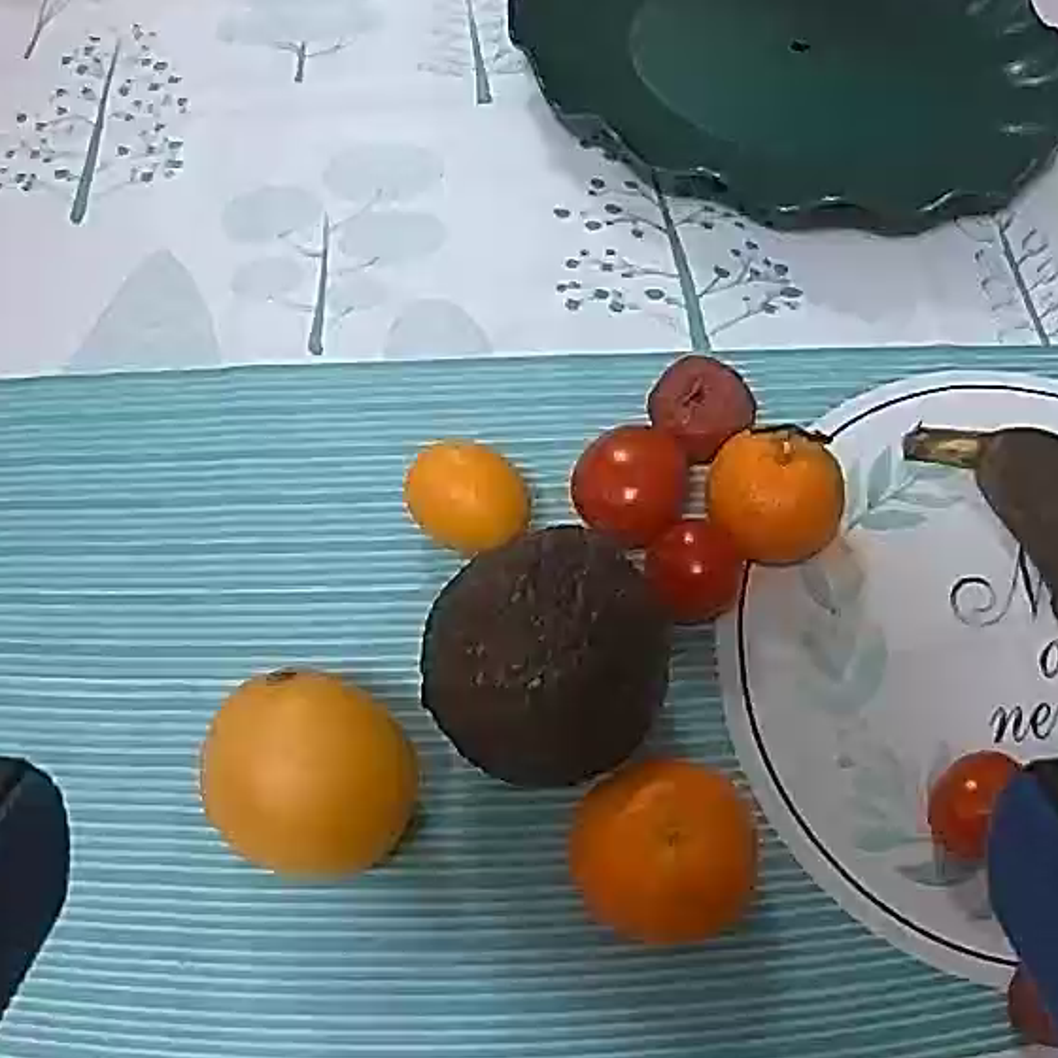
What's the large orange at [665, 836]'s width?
4.4 centimeters.
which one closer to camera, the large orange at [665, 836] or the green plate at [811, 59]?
The large orange.
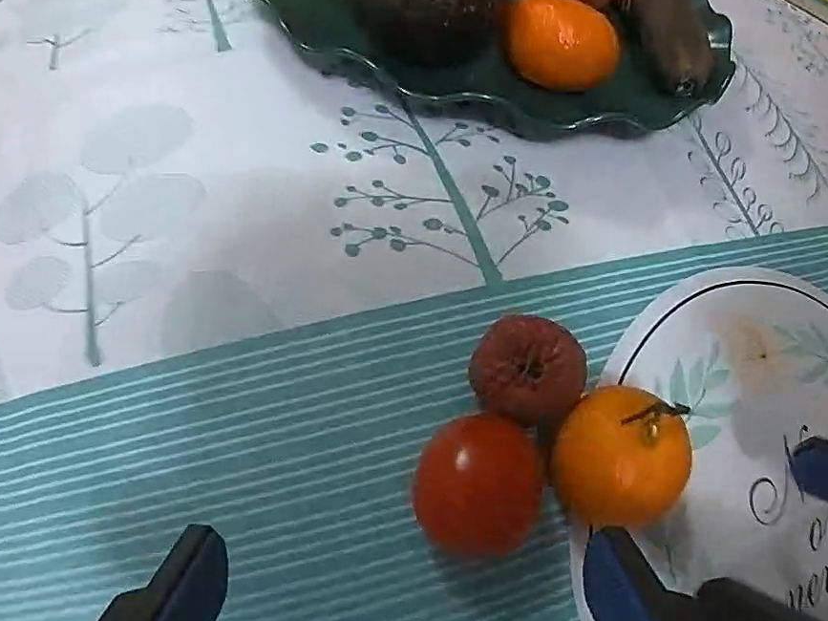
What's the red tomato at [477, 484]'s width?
3.2 centimeters.
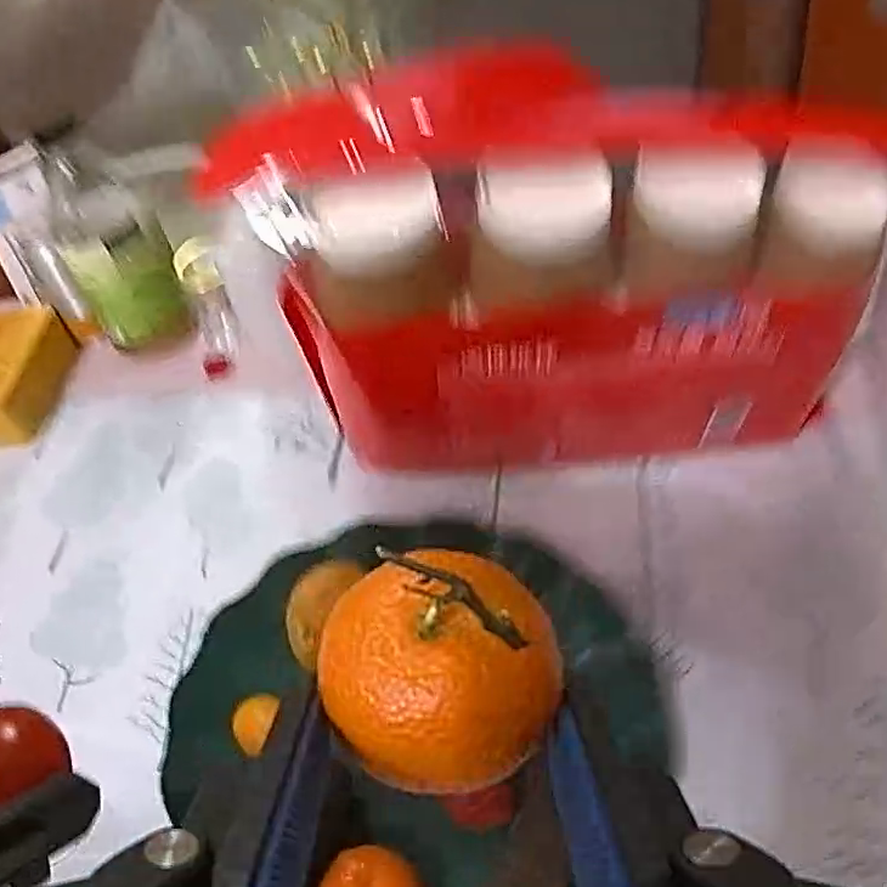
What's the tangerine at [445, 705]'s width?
3.8 centimeters.
